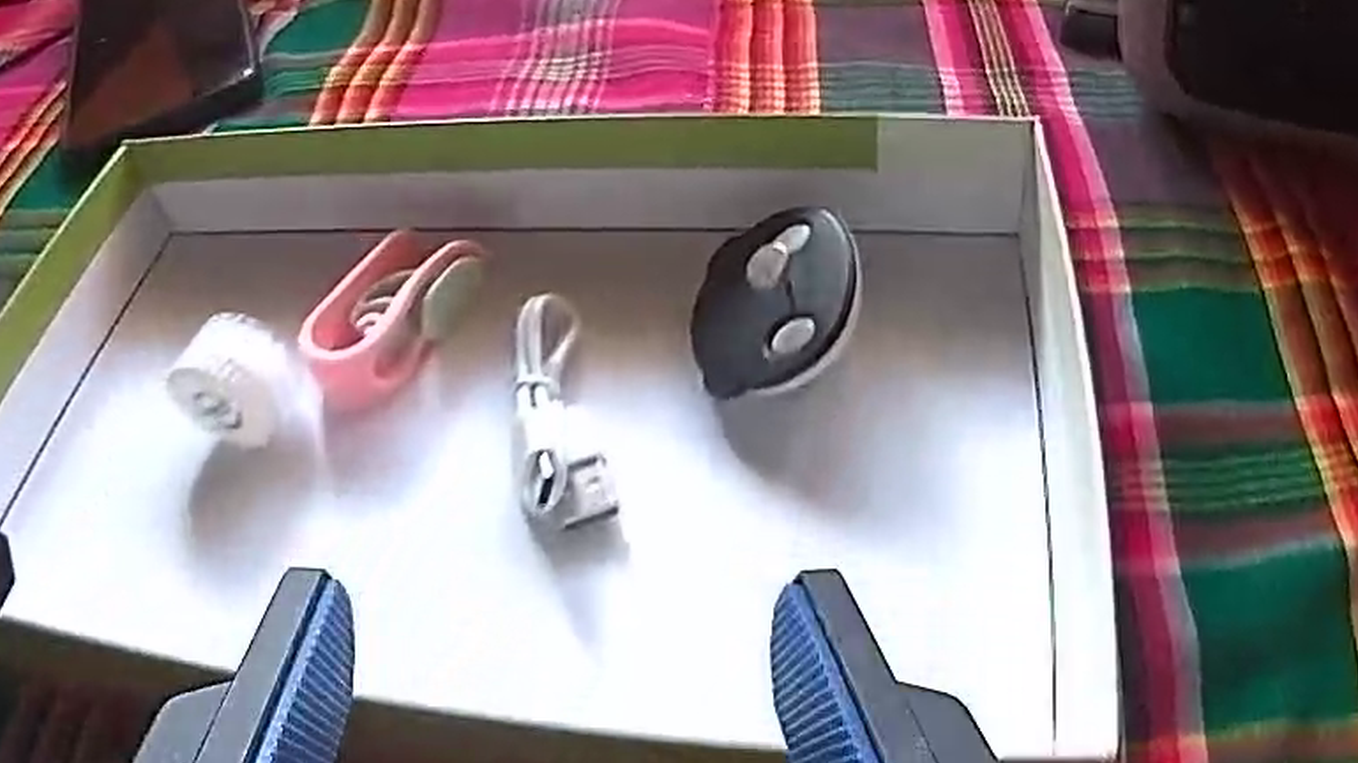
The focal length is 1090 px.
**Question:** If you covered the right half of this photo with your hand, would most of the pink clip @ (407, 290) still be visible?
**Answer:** yes

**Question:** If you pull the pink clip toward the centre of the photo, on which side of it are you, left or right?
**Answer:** right

